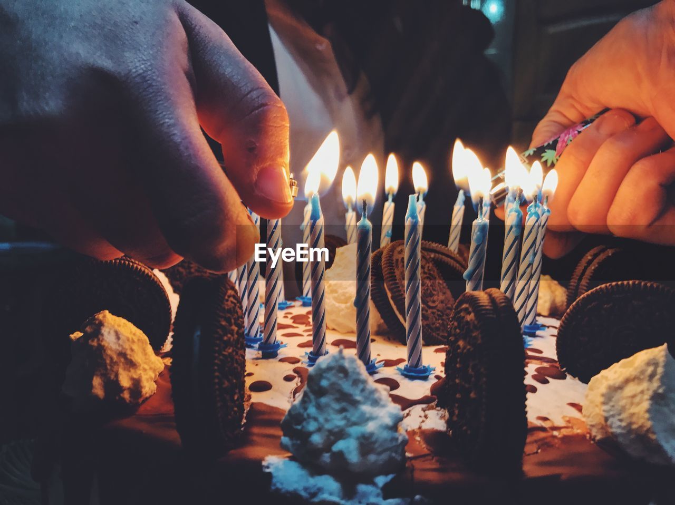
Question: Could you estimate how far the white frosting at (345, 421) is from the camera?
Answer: 127mm

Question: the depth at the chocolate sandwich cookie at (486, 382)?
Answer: 129mm

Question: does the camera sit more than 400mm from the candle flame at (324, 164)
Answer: No

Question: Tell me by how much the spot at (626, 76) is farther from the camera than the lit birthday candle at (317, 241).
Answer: 48mm

